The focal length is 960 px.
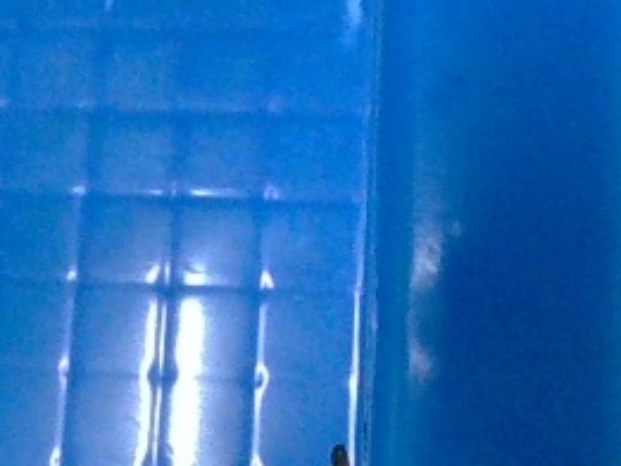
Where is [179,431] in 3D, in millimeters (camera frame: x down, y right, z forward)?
(44, -29, 208)

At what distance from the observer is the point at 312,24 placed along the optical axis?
9.08 inches

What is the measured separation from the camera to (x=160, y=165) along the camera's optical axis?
221mm

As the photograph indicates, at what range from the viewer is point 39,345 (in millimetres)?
212

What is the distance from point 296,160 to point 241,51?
29 mm

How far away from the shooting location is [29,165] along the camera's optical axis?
223 millimetres

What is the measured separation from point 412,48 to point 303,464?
164 millimetres

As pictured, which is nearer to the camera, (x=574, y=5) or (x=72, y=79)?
(x=574, y=5)

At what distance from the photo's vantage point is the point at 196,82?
22.5cm

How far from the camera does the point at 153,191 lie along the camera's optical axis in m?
0.219

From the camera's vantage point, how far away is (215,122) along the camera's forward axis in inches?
8.82

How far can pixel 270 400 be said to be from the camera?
214 mm

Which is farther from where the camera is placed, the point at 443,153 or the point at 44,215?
the point at 44,215

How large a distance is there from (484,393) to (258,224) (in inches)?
6.32

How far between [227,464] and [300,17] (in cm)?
10.6

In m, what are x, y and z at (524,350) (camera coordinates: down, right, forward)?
(0.008, 0.014, 0.063)

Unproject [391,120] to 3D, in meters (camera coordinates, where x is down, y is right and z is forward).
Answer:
(-0.008, 0.006, 0.067)

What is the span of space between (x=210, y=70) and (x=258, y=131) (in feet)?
0.061

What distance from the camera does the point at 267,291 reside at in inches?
8.59
